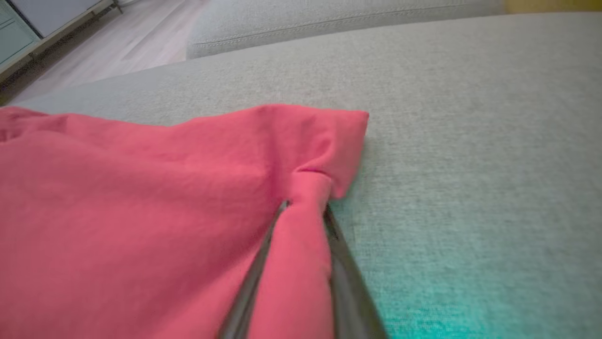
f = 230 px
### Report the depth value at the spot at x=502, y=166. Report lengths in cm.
About 10.2 cm.

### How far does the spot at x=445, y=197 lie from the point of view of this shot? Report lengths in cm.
The camera is 9.8 cm from the spot at x=445, y=197.

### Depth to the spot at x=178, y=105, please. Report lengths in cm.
About 18.0 cm.

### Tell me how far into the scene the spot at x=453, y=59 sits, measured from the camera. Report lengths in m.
0.161 m, roughly.

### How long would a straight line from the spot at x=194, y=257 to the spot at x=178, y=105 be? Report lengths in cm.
Just about 14.2 cm.

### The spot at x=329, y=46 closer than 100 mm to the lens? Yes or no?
No.

